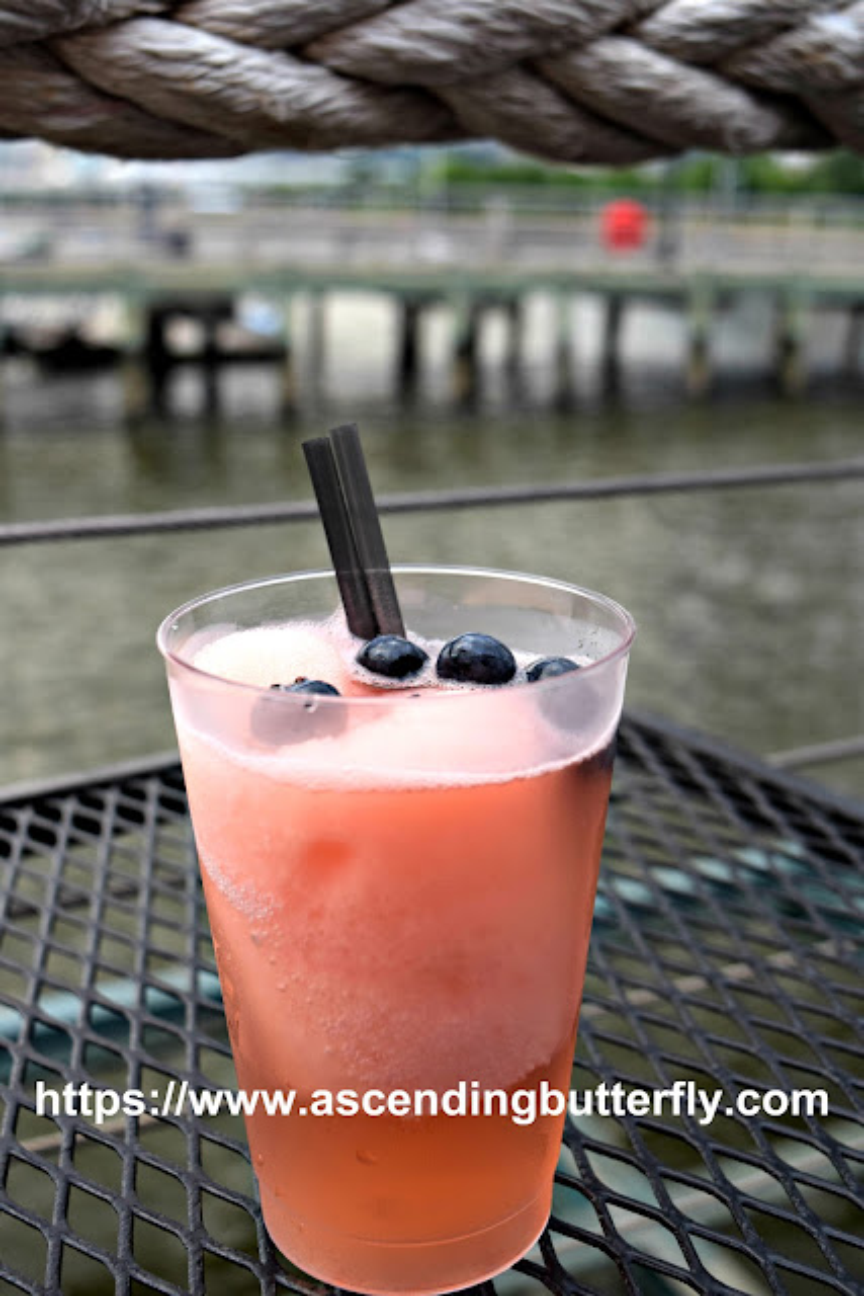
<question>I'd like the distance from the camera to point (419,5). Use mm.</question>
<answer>456</answer>
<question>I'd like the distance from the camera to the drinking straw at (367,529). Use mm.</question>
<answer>428</answer>
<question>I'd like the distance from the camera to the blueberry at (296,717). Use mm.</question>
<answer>386</answer>
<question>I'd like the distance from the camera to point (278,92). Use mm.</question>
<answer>454</answer>
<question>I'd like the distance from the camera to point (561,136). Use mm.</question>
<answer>495</answer>
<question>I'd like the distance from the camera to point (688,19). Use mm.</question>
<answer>479</answer>
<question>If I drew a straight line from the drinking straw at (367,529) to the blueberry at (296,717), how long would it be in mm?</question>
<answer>57</answer>
